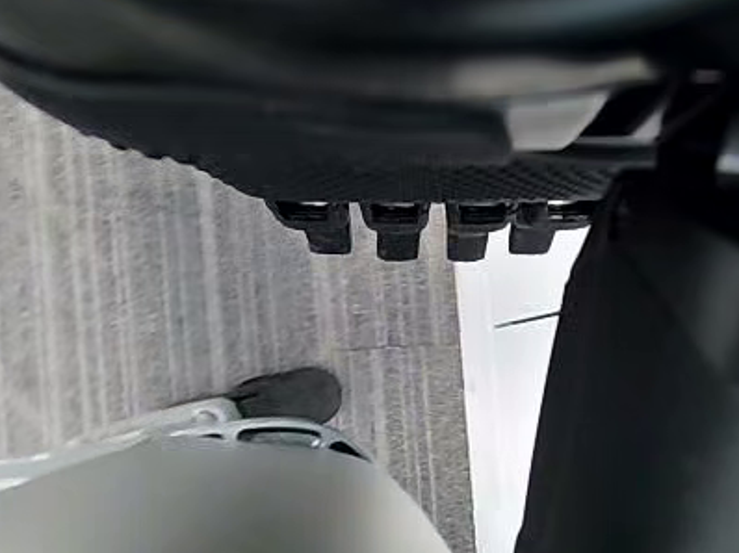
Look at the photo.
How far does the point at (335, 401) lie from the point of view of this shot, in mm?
Approx. 578mm.
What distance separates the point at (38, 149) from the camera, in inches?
Approx. 22.2in.
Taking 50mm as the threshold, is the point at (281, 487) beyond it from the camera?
Yep.
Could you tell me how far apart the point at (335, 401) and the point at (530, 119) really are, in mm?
Approx. 544mm.
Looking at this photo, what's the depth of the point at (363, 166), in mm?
Approx. 73mm.
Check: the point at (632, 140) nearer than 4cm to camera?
Nope.
